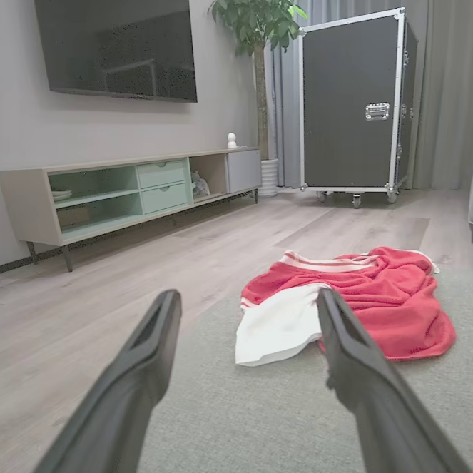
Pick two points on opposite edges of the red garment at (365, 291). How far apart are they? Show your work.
Actual span ≈ 17.8 cm
Endpoints: (279, 261), (451, 322)
Span in pixels = √((451 − 279)² + (322 − 261)²) = 182 px
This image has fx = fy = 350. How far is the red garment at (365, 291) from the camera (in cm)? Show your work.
Distance from the camera = focal length × actual span / span in pixels = 350 × 17.8 / 182 = 34.2 cm
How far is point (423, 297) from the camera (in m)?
0.34
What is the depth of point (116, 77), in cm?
207.4
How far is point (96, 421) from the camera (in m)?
0.06
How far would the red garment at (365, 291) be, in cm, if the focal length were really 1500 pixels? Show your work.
Distance from the camera = focal length × actual span / span in pixels = 1500 × 17.8 / 182 = 146.7 cm
